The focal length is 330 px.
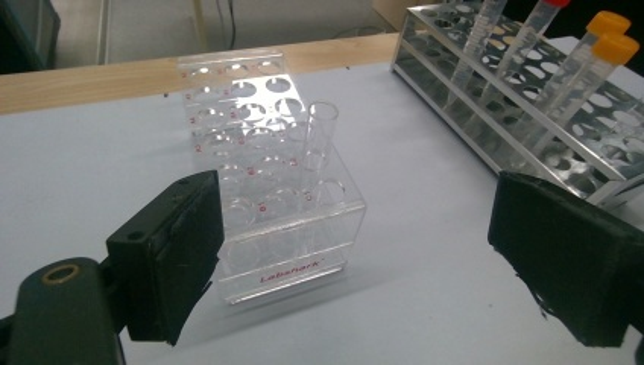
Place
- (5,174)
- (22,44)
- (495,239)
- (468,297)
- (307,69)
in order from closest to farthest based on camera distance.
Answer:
(495,239)
(468,297)
(5,174)
(307,69)
(22,44)

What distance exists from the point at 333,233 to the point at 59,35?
2041mm

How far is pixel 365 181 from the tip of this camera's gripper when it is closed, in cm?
16.5

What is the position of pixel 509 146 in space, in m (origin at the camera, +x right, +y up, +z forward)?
(0.159, 0.031, 0.278)

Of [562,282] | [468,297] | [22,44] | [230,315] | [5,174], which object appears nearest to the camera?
[562,282]

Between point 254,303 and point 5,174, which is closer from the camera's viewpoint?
point 254,303

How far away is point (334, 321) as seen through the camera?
0.200m

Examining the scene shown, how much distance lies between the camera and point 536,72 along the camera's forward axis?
0.276m

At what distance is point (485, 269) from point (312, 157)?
5.94 inches

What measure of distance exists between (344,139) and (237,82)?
115mm

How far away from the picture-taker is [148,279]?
62mm

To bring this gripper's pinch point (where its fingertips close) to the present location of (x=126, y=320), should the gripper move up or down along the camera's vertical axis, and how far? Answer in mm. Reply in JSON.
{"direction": "down", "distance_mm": 25}

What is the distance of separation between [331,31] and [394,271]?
6.456 feet

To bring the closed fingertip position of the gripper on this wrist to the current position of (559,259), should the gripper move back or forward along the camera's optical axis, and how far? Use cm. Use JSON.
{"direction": "back", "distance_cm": 3.8}

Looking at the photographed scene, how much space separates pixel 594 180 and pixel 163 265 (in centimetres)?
26.9

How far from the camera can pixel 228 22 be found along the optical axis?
6.003 feet

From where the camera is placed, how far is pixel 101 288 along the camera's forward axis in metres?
0.057

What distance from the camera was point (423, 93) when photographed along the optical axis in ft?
1.145

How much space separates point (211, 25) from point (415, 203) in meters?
1.883

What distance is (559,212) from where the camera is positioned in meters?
0.073

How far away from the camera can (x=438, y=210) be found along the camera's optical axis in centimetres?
26.4

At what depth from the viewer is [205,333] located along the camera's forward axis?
0.188 metres

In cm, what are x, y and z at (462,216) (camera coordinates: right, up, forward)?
(11.2, -2.7, 26.3)

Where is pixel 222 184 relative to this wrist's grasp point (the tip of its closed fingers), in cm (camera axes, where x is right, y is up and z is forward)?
(-6.1, 0.1, 5.8)

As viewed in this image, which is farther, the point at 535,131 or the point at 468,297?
the point at 535,131

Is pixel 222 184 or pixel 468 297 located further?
pixel 468 297

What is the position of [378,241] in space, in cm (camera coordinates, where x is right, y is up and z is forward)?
(4.1, -4.2, 24.0)
